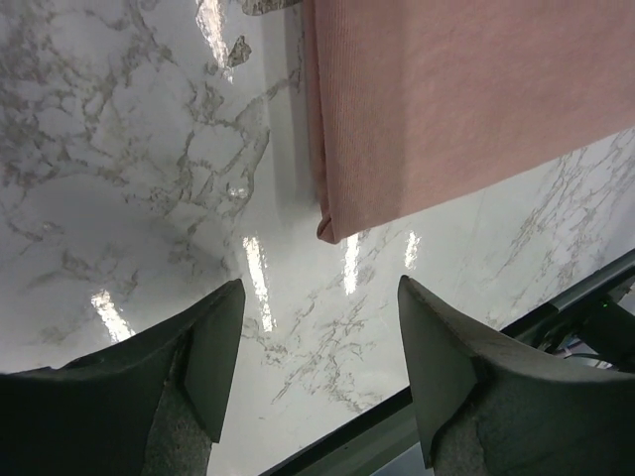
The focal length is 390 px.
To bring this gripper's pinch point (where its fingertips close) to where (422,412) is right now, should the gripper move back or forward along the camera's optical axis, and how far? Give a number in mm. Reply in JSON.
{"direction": "back", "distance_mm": 36}

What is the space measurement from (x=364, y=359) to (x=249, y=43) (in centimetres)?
20.9

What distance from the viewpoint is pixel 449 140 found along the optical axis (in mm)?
148

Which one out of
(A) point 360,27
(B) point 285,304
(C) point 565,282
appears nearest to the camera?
(A) point 360,27

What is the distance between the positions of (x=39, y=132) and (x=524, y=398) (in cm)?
11.7

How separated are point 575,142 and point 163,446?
8.06 inches

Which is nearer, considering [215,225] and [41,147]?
[41,147]

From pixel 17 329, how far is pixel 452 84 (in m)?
0.164

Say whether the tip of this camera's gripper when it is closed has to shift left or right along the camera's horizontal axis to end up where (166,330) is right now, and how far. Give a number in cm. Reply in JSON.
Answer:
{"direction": "left", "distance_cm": 3.6}

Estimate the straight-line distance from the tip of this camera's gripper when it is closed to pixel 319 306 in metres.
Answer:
0.052

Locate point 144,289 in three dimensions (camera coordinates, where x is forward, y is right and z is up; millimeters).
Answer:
(137, -63, -18)

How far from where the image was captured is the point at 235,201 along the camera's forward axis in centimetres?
13.6

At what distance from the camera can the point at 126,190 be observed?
114mm

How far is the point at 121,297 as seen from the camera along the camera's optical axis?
134 mm

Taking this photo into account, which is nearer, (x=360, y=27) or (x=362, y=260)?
(x=360, y=27)

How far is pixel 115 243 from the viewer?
0.122m

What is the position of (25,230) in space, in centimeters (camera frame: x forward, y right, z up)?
(10.6, -8.2, 0.2)

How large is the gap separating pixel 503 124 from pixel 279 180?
0.307 feet

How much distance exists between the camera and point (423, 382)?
11.1 cm

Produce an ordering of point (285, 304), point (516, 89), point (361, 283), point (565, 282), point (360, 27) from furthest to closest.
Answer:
1. point (565, 282)
2. point (361, 283)
3. point (285, 304)
4. point (516, 89)
5. point (360, 27)

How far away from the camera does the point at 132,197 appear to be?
116mm

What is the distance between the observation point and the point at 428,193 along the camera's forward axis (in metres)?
0.158

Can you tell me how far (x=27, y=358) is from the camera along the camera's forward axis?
0.423ft

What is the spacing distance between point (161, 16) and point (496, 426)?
113 millimetres

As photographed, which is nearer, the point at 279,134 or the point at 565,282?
the point at 279,134

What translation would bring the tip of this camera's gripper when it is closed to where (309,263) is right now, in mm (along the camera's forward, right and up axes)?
(25, -5, 8)

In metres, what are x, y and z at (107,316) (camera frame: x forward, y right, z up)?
(0.136, -0.076, -0.027)
